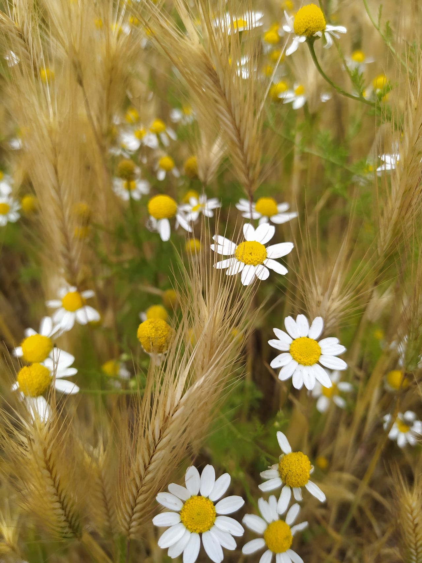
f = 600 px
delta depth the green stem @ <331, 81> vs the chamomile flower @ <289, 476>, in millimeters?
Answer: 23
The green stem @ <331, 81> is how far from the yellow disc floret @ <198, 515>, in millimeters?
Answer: 121
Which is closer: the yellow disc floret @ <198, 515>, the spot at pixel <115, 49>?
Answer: yellow disc floret @ <198, 515>
